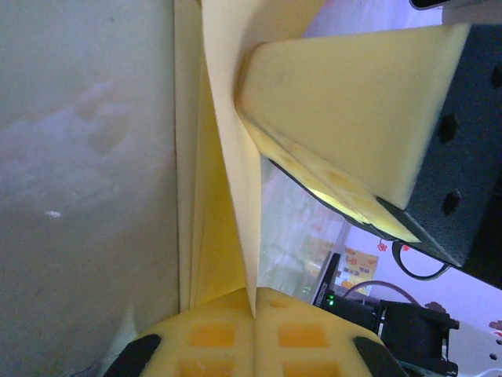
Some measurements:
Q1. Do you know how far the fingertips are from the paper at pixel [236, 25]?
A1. 71 mm

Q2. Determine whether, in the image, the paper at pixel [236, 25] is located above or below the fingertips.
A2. above

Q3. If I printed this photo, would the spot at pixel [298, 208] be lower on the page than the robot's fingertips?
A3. no

